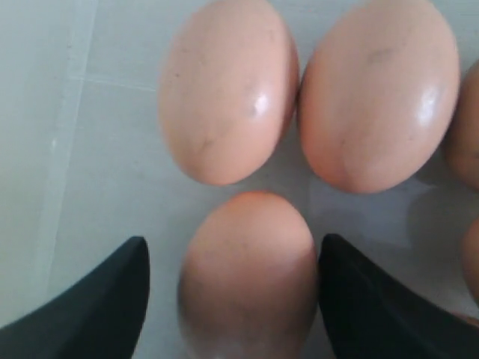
Query: How far from the tips of my gripper is the brown egg seen at <248, 284> (mm)? A rough figure will do.
Result: about 25 mm
